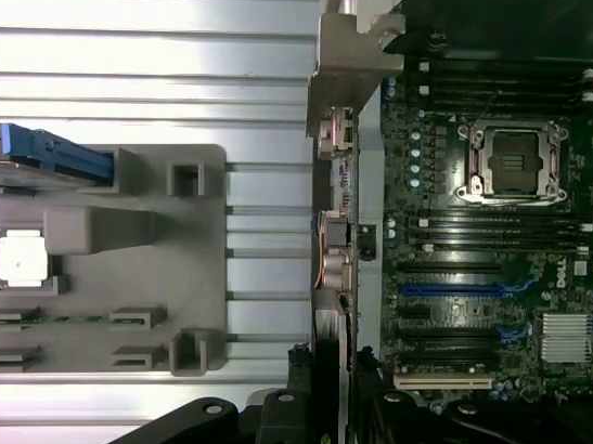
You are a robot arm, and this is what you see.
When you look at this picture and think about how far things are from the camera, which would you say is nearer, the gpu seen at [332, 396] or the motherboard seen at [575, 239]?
the gpu
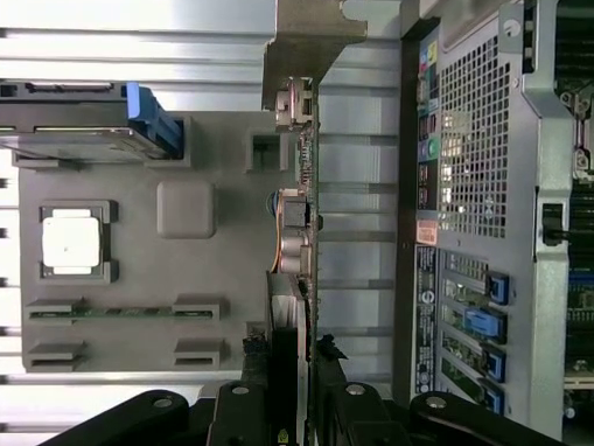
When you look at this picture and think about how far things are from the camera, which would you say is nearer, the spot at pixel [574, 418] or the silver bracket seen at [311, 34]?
the silver bracket seen at [311, 34]
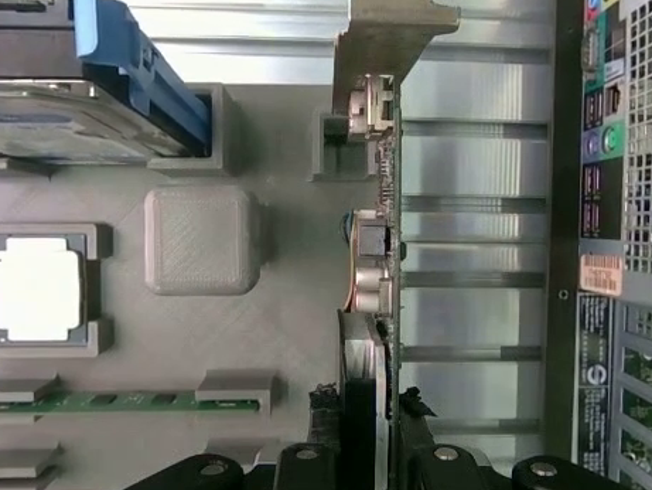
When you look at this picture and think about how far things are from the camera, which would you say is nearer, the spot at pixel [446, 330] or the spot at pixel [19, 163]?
the spot at pixel [19, 163]
